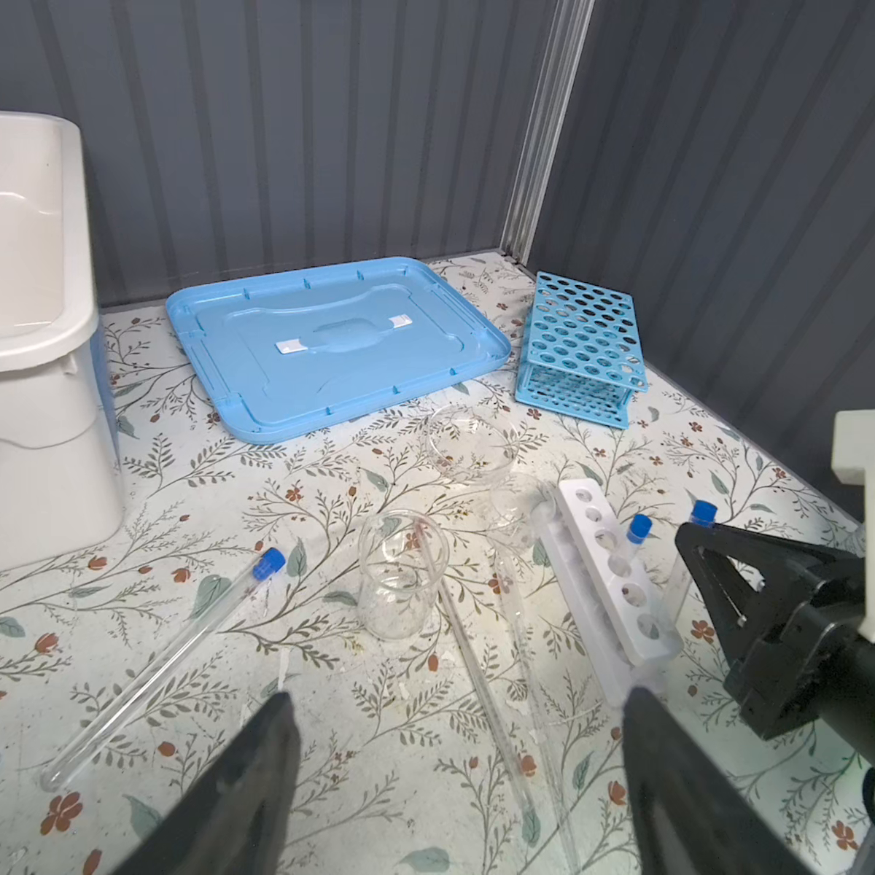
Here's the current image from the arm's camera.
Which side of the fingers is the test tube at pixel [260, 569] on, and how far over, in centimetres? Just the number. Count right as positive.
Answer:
-13.5
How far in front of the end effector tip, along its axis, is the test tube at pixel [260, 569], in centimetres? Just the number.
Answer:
20.8
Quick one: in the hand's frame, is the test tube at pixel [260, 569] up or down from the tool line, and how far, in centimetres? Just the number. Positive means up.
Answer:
-14.3
